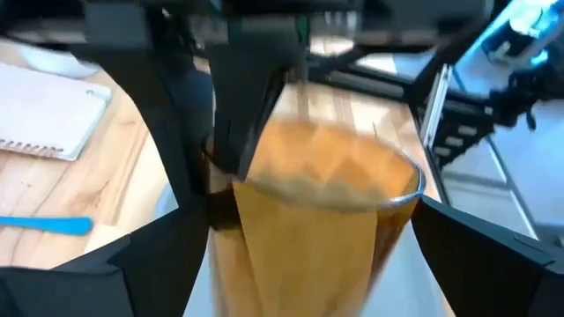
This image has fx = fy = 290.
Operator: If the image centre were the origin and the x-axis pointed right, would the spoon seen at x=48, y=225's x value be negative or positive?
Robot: negative
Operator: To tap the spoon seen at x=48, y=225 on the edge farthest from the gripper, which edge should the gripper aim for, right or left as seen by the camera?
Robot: left
